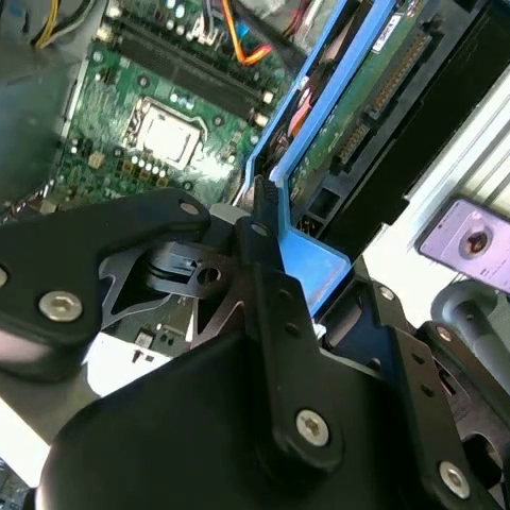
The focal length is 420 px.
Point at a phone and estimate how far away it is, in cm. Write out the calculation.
Position in the image: (470, 239)
Edges: (475, 278), (505, 218)
Span in the image = √((505 − 475)² + (278 − 218)²) = 67 px
Actual span ≈ 7.8 cm
Distance from the camera = focal length × actual span ÷ span in the image = 420 × 7.8 ÷ 67 = 48.9 cm
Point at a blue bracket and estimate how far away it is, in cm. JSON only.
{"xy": [319, 266], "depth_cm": 13.0}
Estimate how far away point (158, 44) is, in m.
0.359
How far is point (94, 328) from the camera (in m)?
0.067
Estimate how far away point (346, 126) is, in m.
0.130
